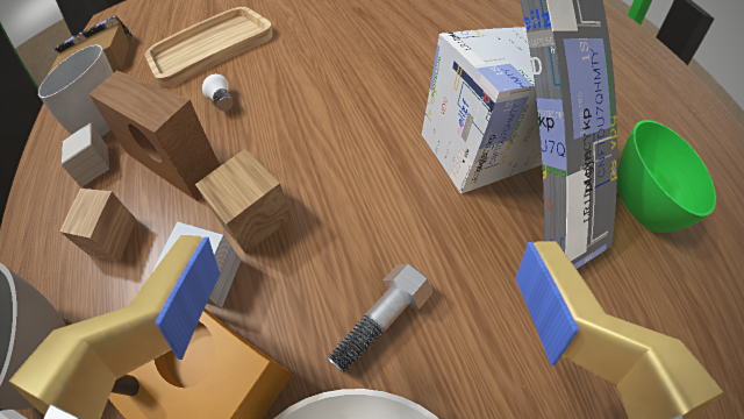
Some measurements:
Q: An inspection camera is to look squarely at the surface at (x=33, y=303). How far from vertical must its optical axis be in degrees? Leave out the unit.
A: 87
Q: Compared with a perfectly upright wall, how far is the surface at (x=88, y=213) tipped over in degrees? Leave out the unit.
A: 90
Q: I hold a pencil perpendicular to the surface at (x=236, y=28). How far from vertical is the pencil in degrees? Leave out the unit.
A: 0
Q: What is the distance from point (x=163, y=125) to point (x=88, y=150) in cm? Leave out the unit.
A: 13.7
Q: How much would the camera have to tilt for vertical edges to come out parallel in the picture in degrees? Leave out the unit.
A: 57
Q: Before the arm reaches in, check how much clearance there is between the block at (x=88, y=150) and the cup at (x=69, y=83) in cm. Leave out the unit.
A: 1.9
